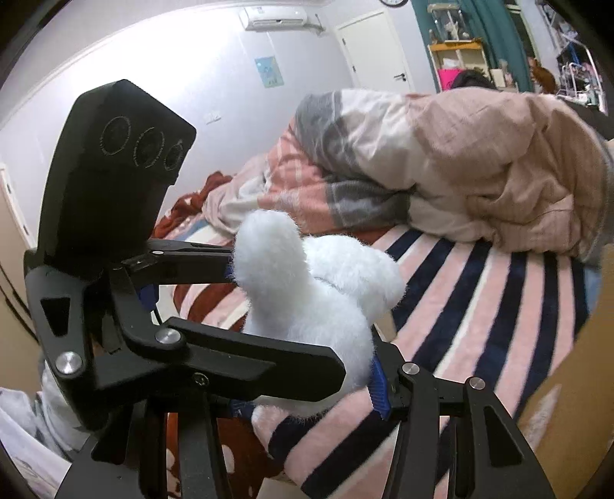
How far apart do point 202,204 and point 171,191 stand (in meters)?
1.412

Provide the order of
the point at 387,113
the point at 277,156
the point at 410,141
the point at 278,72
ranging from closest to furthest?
1. the point at 410,141
2. the point at 387,113
3. the point at 277,156
4. the point at 278,72

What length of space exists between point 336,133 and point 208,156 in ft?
6.702

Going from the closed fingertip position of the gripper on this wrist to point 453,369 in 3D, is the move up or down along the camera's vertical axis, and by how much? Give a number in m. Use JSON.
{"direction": "down", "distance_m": 0.078}

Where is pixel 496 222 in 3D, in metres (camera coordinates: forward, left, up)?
(0.297, -0.319, 0.066)

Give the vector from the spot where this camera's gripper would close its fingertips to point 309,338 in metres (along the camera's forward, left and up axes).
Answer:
(-0.052, 0.000, 0.011)

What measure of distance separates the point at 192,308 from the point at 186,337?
43.7 cm

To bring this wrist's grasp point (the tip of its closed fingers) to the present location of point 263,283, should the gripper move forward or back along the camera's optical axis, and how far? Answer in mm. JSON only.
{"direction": "back", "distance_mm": 51}

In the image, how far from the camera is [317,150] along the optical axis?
1.651 ft

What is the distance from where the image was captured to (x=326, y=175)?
1.751 feet

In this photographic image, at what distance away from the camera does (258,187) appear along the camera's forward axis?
61.3 centimetres

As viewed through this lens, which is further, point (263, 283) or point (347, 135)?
point (347, 135)

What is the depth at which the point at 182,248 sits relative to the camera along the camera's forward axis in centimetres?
13.9

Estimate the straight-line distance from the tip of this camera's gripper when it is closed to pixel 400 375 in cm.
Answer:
6.6

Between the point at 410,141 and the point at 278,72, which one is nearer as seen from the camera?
the point at 410,141

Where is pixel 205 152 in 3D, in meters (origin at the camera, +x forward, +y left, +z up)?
(1.992, 0.985, 1.067)

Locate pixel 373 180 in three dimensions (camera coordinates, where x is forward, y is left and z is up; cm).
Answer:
(42.6, -13.1, 15.7)

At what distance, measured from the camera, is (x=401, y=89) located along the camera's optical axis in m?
2.281

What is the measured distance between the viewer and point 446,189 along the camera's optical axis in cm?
32.8

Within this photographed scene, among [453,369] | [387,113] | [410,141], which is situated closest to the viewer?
[453,369]

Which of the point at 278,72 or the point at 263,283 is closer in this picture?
the point at 263,283

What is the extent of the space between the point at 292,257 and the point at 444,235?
38.5 centimetres

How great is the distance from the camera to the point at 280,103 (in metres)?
2.237

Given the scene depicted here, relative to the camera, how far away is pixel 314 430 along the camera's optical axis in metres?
0.196

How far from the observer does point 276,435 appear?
0.207m

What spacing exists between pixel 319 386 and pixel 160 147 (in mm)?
134

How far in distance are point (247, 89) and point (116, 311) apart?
2729 mm
